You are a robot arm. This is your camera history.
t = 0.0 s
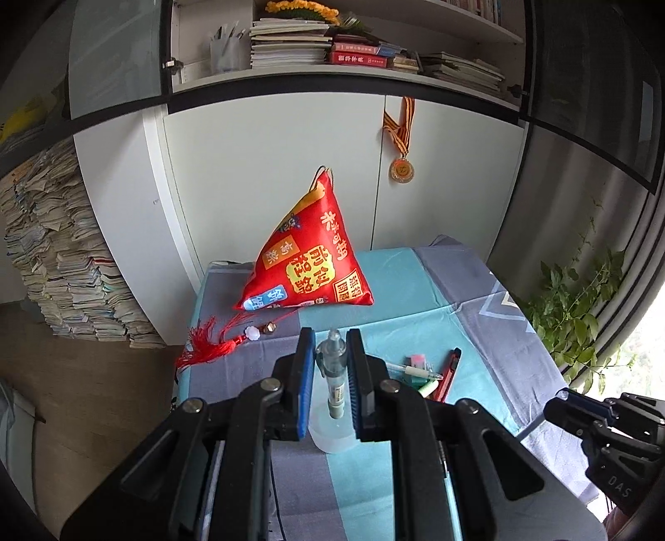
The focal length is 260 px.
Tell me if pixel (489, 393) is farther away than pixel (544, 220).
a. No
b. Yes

a

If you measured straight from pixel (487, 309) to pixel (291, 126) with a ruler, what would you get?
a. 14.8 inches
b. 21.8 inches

b

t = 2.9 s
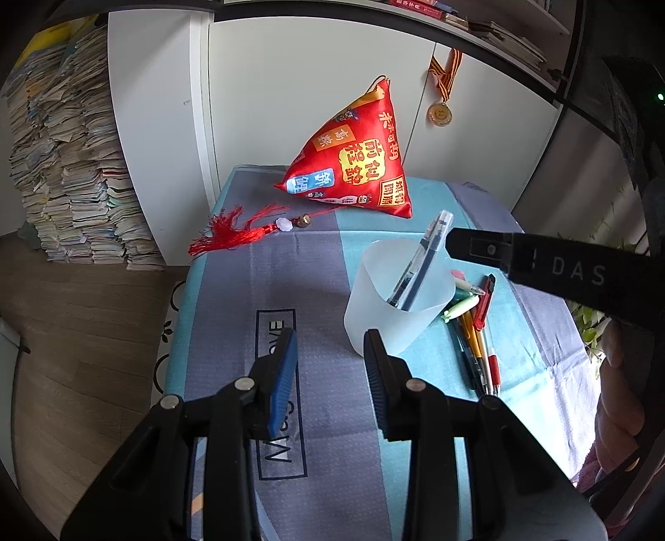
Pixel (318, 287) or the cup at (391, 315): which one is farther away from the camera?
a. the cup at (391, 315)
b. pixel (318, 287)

b

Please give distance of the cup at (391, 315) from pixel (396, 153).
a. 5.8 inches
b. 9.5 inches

b

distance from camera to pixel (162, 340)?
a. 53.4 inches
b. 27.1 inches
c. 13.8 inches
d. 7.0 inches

b

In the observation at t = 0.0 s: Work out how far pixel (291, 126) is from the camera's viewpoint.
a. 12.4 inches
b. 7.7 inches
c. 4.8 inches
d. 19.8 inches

d

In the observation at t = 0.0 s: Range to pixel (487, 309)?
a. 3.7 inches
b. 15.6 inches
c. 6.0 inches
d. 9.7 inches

b

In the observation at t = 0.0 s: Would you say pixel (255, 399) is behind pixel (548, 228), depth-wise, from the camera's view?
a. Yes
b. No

b

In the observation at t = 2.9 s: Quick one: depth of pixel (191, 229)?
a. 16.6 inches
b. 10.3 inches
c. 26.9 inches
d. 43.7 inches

c

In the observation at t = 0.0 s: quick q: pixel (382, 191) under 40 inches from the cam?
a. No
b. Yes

b

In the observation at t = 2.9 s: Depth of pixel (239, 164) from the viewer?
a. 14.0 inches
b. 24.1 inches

b

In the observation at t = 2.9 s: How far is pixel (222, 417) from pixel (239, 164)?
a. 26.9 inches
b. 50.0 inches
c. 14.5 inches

a

